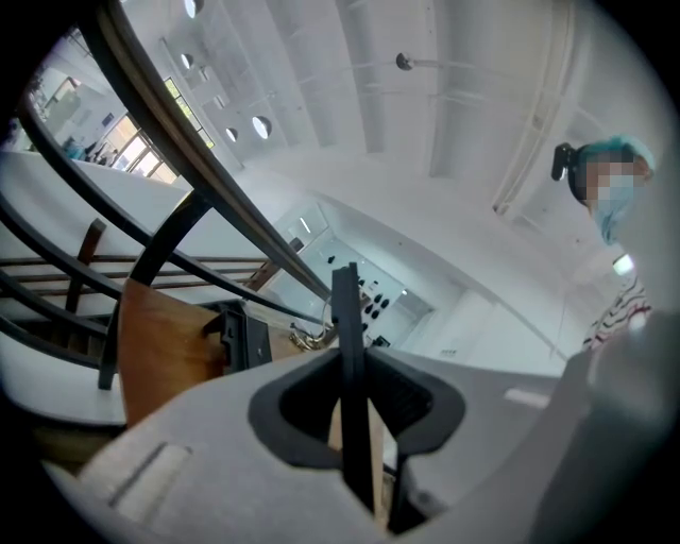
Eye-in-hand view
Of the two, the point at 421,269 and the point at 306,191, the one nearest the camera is the point at 306,191.
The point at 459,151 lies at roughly 1.9 m from the camera.
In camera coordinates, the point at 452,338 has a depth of 2.2 m.
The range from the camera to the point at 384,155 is 3.0 m.
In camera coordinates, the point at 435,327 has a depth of 3.2 m.
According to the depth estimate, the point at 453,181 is 2.3 m from the camera.
